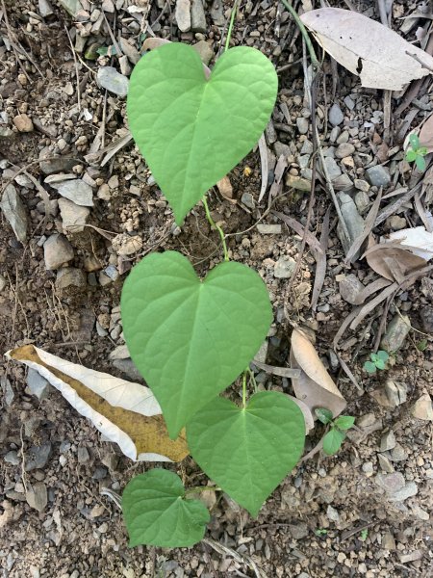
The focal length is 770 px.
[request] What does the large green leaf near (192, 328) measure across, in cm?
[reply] 7.7 cm wide.
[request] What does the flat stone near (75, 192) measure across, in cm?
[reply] 1.3 cm wide.
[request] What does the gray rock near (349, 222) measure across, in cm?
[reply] 1.3 cm wide.
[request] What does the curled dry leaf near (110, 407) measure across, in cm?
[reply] 3.0 cm wide.
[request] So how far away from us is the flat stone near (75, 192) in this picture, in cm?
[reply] Close to 41.2 cm.
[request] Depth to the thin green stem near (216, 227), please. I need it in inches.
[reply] That's 16.3 in.
